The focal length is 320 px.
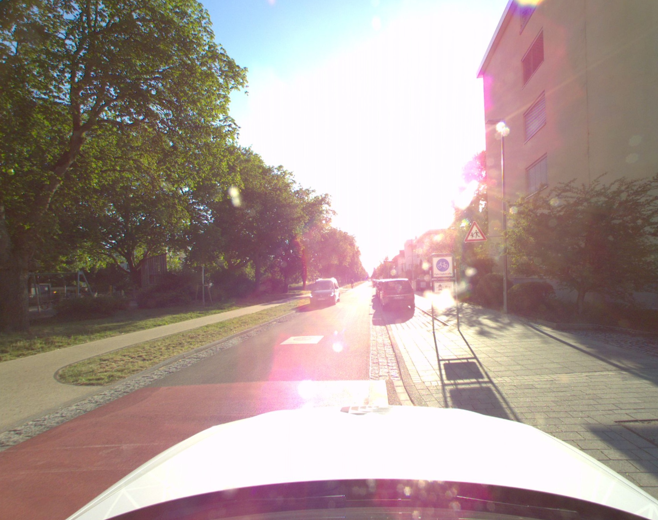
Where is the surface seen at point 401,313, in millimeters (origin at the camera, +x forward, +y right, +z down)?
(14551, 3414, 2460)

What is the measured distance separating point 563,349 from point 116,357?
9489mm

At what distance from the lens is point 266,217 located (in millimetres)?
27483

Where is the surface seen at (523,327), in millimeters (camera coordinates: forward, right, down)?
(8304, 5361, 1842)

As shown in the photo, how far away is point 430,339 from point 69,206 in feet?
43.8

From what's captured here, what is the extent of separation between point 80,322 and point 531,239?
16.0 meters

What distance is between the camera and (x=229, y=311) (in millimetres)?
18956

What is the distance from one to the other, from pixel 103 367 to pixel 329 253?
130ft

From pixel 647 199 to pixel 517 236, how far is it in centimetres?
368

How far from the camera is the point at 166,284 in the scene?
67.9ft

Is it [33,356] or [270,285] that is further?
[270,285]

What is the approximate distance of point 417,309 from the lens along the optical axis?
51.4ft

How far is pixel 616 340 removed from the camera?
6.16 metres

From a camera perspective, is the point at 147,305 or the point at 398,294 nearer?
the point at 398,294

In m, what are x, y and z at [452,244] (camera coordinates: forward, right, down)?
(22.70, 8.98, -1.11)

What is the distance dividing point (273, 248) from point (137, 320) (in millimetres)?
22443

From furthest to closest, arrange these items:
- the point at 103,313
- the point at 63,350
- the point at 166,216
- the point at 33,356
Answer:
the point at 103,313, the point at 166,216, the point at 63,350, the point at 33,356

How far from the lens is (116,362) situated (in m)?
7.19

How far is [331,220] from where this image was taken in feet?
146

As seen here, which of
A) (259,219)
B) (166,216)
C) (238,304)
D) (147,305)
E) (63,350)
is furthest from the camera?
(259,219)

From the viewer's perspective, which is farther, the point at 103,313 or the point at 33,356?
the point at 103,313

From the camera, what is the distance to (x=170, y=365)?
704 cm

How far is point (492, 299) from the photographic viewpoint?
1416cm
